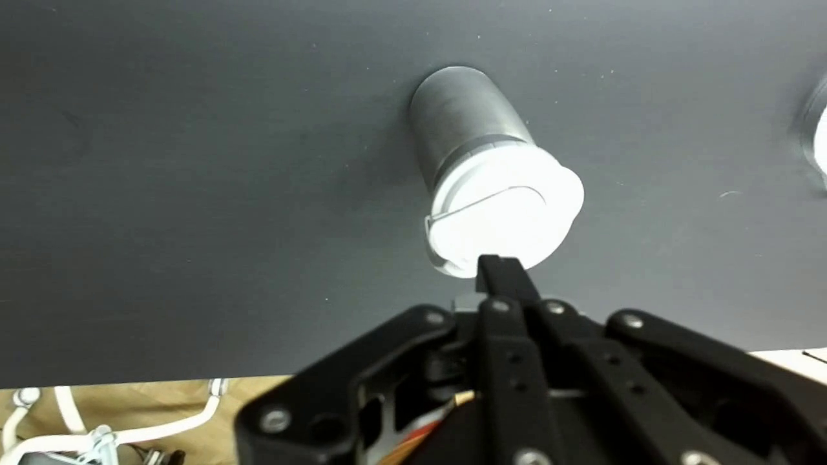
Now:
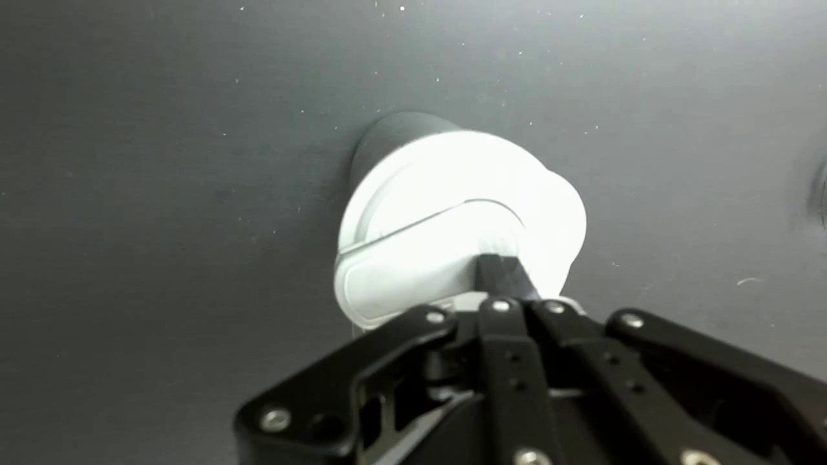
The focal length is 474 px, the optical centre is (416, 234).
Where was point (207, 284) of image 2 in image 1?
[295, 206]
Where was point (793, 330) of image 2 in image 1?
[763, 233]
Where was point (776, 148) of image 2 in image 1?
[768, 84]
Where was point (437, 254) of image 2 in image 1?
[494, 217]
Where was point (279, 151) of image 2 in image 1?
[349, 101]
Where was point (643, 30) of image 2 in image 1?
out of view
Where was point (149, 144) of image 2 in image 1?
[246, 99]
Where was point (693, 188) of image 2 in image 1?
[691, 121]
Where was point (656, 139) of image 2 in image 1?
[663, 80]
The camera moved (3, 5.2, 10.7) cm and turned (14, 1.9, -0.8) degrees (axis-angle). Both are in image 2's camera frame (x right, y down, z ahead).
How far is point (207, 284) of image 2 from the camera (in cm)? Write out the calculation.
Match in image 1: (295, 206)
Lens distortion: small
Corrected for the turn = (295, 206) rotated by (-14, -1.9, 0.8) degrees = (276, 321)
Shift in x = 276 - 207 = 69 px
Pixels from centre = 276 - 416 = -140 px
Depth = (focal length * move right - pixels from centre * move ahead) / shift = (474 * 3 - (-140) * 10.7) / 69 = (1422 - (-1498)) / 69 = 2920 / 69 = 42.3 cm
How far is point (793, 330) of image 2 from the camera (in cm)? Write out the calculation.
Match in image 1: (763, 233)
Lens distortion: small
Corrected for the turn = (763, 233) rotated by (-14, -1.9, 0.8) degrees = (749, 355)
Shift in x = 749 - 793 = -44 px
Pixels from centre = 749 - 416 = 333 px
Depth = (focal length * move right - pixels from centre * move ahead) / shift = (474 * 3 - 333 * 10.7) / (-44) = (1422 - 3563.1) / (-44) = -2141.1 / (-44) = 48.7 cm
